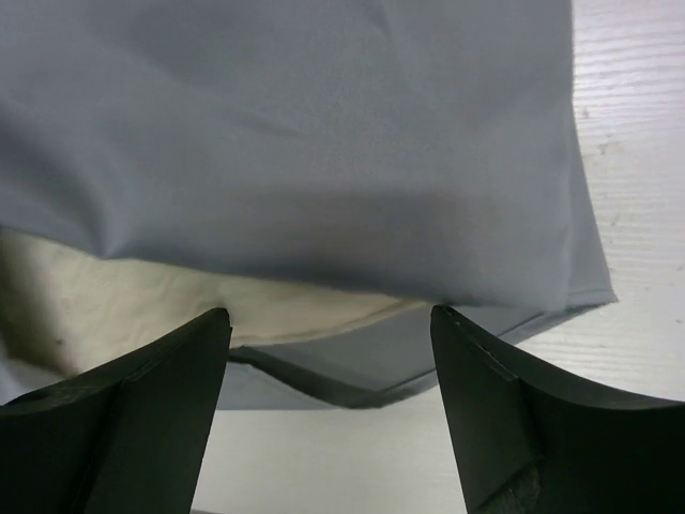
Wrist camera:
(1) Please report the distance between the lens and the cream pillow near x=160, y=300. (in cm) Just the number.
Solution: 22.6
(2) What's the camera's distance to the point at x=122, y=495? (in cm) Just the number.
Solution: 7.8
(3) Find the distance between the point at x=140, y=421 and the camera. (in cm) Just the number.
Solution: 8.4
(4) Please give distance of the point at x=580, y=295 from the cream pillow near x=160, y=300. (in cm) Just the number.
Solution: 21.8
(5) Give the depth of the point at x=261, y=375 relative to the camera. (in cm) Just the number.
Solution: 24.2
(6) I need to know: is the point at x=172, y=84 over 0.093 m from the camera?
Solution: Yes
